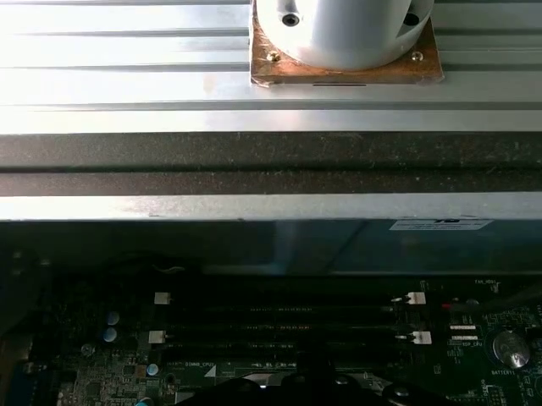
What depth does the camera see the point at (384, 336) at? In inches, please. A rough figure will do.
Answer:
8
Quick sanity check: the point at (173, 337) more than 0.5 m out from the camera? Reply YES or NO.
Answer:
NO.
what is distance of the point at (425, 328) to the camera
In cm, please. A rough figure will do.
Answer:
19
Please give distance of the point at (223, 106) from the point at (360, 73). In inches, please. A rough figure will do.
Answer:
4
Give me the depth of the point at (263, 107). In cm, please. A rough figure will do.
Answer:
27
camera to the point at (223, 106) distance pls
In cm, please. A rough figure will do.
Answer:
27
